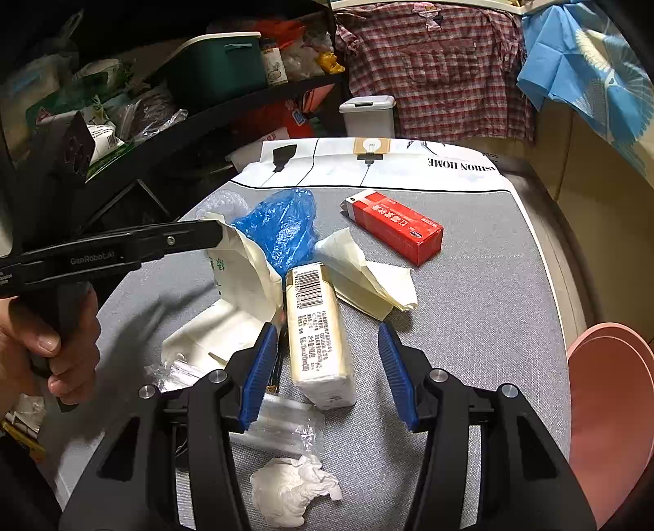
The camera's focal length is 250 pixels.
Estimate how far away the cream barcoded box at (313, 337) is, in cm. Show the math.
True size ≈ 2.8 cm
Edges: (289, 342), (345, 332)
Size in the image = sqrt((345 - 289)^2 + (342 - 332)^2) = 57 px
Depth = focal length * true size / size in the image = 250 * 2.8 / 57 = 12.3 cm
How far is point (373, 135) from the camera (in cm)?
83.5
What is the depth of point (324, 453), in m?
0.116
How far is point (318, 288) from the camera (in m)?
0.138
